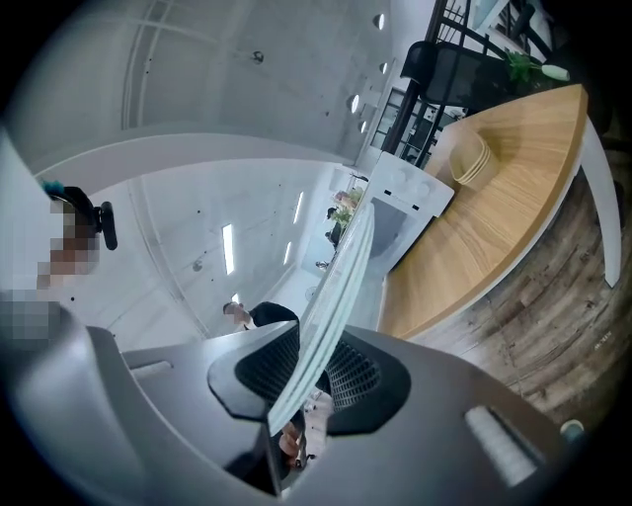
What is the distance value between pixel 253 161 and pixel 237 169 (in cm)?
44.0

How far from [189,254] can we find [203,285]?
38.73 inches

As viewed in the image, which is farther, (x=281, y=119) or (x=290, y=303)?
(x=290, y=303)

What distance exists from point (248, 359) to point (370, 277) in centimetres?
59.1

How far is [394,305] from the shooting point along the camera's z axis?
0.431m

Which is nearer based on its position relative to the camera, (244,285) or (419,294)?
(419,294)

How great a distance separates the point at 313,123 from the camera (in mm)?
2848

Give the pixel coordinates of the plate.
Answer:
(336, 288)

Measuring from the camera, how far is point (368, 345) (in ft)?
0.235

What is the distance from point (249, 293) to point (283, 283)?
1434 millimetres

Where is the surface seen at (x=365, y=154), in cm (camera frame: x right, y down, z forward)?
(189.1, -363.2, 493.9)

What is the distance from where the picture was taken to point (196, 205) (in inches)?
86.55

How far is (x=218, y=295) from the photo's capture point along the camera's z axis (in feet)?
11.960

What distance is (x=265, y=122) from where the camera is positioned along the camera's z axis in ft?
6.367

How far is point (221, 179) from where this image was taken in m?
2.431

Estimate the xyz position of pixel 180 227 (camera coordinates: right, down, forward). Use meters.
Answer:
(-2.379, -0.400, 2.074)

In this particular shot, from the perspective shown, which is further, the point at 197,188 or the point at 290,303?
the point at 290,303

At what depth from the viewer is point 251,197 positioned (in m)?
3.338
